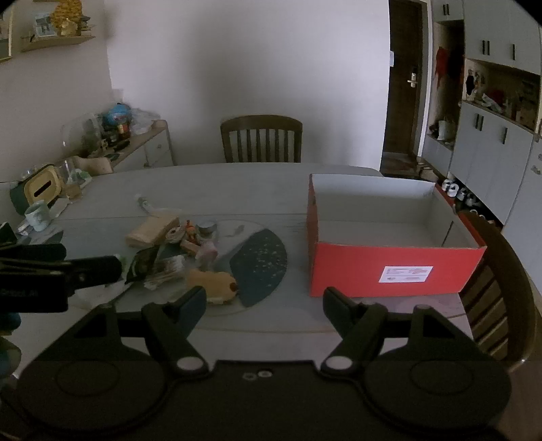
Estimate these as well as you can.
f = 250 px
range to the spot at pixel x=395, y=161 ... 2.66 m.
straight-line distance the spot at pixel x=308, y=119 to the spot at pixel x=154, y=142 ... 0.85 m.
the open red box at x=390, y=268 distance from viewpoint ... 0.31 m.
